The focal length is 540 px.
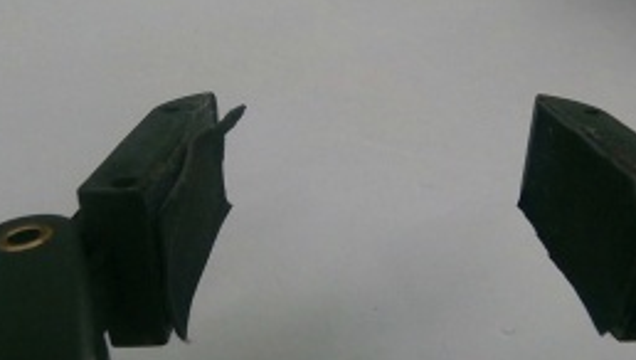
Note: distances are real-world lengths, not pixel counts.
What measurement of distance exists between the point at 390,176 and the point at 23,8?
174 millimetres

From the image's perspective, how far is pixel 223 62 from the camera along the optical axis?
0.719 feet

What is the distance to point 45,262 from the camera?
7.0 cm

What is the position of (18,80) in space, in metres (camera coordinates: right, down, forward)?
(-0.111, -0.037, 0.203)

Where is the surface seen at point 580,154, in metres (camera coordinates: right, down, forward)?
(0.045, -0.004, 0.088)

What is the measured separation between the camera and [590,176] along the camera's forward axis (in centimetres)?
8.6

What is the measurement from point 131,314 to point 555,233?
0.245 feet

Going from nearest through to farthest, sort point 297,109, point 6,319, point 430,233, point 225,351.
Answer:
point 6,319 → point 225,351 → point 430,233 → point 297,109

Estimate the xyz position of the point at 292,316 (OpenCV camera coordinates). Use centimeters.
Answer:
(-0.7, 3.7, 14.8)

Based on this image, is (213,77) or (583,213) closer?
(583,213)

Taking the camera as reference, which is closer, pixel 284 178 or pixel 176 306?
pixel 176 306

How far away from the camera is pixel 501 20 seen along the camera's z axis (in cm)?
25.6

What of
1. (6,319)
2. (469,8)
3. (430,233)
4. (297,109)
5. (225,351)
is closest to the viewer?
(6,319)

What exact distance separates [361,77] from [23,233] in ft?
0.531

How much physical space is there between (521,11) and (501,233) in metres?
0.146

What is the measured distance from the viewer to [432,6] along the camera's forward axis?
10.26 inches

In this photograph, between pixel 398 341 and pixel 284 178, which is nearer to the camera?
pixel 398 341

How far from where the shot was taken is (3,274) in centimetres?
6.8

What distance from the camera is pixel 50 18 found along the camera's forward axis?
0.755 ft

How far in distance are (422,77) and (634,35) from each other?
4.90 inches

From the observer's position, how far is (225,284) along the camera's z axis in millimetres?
153

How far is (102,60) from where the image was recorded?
8.43 inches
